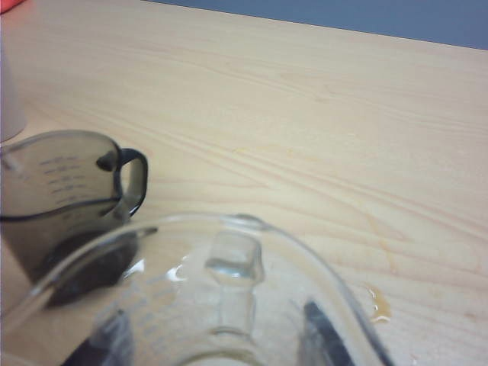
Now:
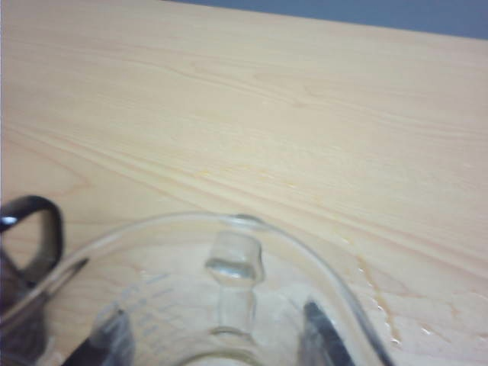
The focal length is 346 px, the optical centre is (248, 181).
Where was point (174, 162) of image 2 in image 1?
[217, 141]
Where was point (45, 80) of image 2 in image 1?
[104, 73]
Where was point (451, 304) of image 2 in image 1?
[438, 248]
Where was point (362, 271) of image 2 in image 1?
[369, 223]
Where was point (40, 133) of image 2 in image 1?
[107, 115]
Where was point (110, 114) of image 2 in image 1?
[162, 103]
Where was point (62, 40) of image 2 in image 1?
[114, 40]
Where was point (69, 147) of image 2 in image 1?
[132, 126]
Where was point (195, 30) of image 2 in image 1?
[228, 35]
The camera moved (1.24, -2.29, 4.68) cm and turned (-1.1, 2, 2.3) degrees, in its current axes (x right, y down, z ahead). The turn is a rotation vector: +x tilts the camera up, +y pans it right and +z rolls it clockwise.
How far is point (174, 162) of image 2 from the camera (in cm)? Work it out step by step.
In image 1: (217, 141)
Lens distortion: small
Corrected for the turn = (217, 141) rotated by (1.1, -2, -2.3) degrees = (203, 136)
Shift in x = 203 - 174 = 29 px
Pixels from centre = 203 - 248 = -45 px
Depth = (focal length * move right - pixels from centre * move ahead) / shift = (346 * 1.24 - (-45) * 4.68) / 29 = (429.04 - (-210.6)) / 29 = 639.64 / 29 = 22.1 cm
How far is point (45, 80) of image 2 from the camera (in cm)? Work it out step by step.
In image 1: (104, 73)
Lens distortion: small
Corrected for the turn = (104, 73) rotated by (1.1, -2, -2.3) degrees = (84, 70)
Shift in x = 84 - 45 = 39 px
Pixels from centre = 84 - 248 = -164 px
Depth = (focal length * move right - pixels from centre * move ahead) / shift = (346 * 1.24 - (-164) * 4.68) / 39 = (429.04 - (-767.52)) / 39 = 1196.56 / 39 = 30.7 cm
